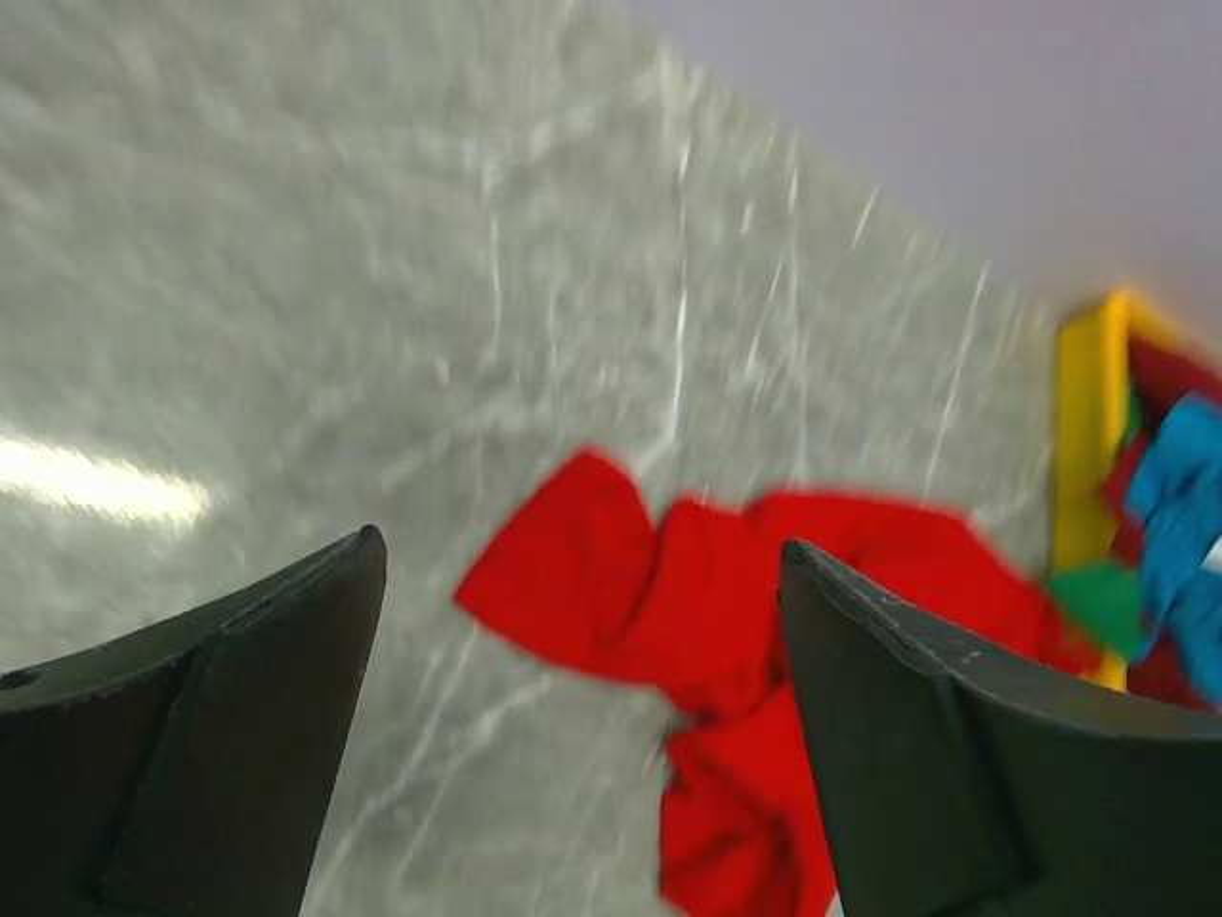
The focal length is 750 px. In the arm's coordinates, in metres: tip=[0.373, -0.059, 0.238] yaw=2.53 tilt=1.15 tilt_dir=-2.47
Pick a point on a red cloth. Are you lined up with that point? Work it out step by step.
Red cloth: pixel (613, 597)
Where the gripper would land if lowered straight down: (325, 577)
Offset right in the picture ≈ 0.148 m
Offset up in the picture ≈ -0.006 m
Picture right, in the arm's axes = (cos(yaw), sin(yaw)) = (cos(2.53), sin(2.53)) = (-0.819, 0.574)
Picture up, in the arm's axes = (-sin(yaw), cos(yaw)) = (-0.574, -0.819)
Move = offset right × picture right + offset up × picture up = 0.148 × (-0.819, 0.574) + (-0.006) × (-0.574, -0.819) = (-0.118, 0.090) m
New position = tip + move = (0.373, -0.059) + (-0.118, 0.090) = (0.255, 0.031) m
Distance to move = √((-0.118)² + 0.090²) = 0.148 m
Lined up (within 0.02 m)? 0.148 ≥ 0.02, so no
